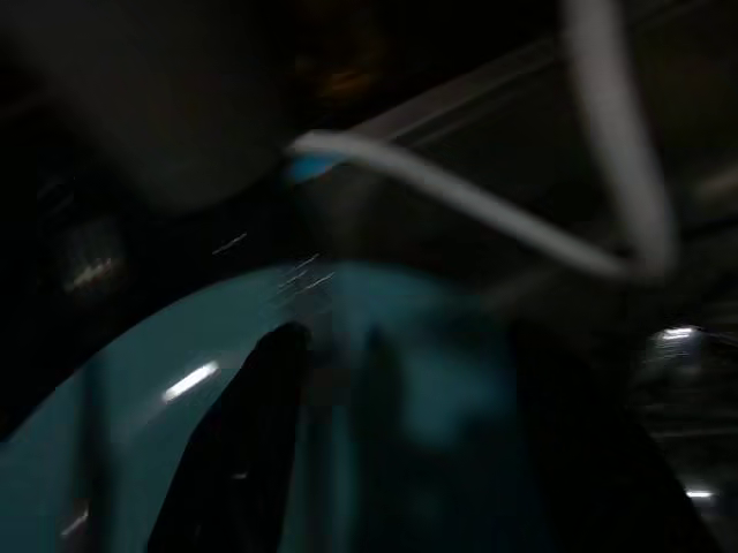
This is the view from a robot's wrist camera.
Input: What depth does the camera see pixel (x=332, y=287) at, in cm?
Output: 17.7cm
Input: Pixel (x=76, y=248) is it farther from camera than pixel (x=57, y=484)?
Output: yes
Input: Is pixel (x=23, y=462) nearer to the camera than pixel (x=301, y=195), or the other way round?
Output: pixel (x=23, y=462)
